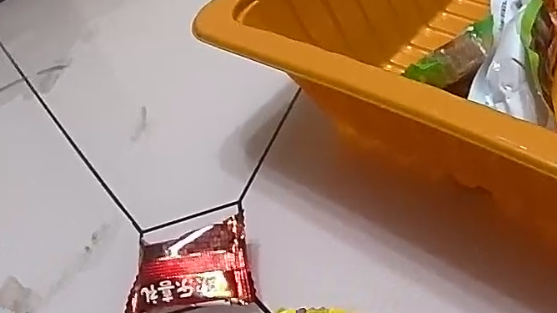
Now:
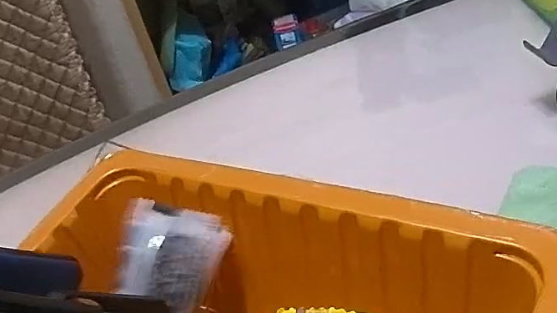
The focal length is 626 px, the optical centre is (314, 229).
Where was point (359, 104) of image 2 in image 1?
out of view
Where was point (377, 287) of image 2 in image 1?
out of view
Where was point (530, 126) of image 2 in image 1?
out of view
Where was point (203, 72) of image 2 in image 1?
out of view
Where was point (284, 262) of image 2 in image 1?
out of view
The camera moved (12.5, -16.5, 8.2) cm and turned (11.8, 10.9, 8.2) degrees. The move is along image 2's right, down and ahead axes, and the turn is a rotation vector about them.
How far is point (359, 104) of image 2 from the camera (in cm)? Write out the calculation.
Match in image 1: out of view, so can't triangulate
Depth by eye ≈ 38.8 cm
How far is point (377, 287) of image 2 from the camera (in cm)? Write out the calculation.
Match in image 1: out of view, so can't triangulate
Depth by eye ≈ 22.7 cm
